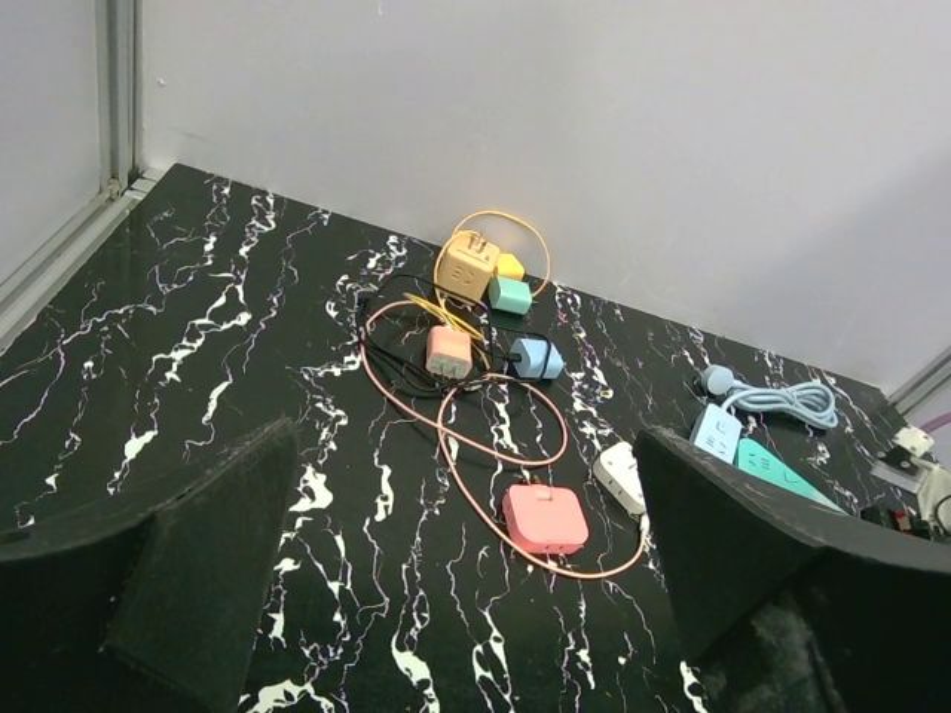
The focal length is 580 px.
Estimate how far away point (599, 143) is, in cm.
67.7
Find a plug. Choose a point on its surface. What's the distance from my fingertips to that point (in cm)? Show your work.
Where the fingertips would meet: at (470, 437), depth ≈ 14.9 cm
Plug: at (718, 430), depth ≈ 63.5 cm
Forward = object depth − fingertip depth = 63.5 − 14.9 = 48.6 cm
Right of the fingertips ≈ 26.7 cm
Down from the fingertips ≈ 5.5 cm
Straight-line distance = √(forward² + right² + down²) = √(48.6² + 26.7² + 5.5²) = 55.7 cm
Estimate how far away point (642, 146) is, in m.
0.681
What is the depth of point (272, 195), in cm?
70.3
